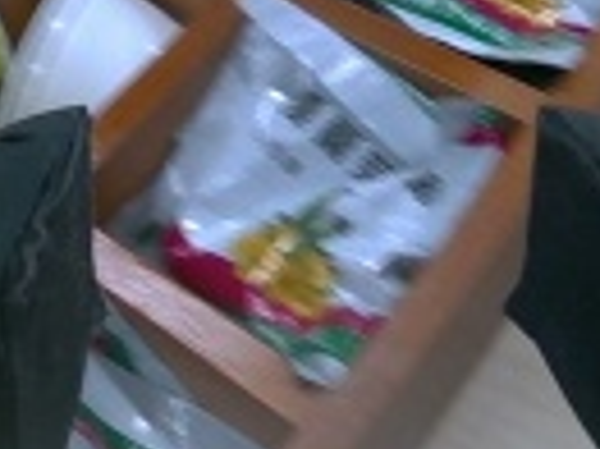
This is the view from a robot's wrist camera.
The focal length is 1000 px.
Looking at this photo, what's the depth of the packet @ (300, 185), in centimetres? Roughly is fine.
18 centimetres
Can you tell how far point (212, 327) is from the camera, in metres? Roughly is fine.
0.16 metres
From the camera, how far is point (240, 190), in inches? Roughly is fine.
7 inches
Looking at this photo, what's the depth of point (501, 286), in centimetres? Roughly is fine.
18 centimetres
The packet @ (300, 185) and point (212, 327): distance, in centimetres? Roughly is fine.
3 centimetres
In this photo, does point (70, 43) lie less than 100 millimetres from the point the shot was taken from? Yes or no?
no
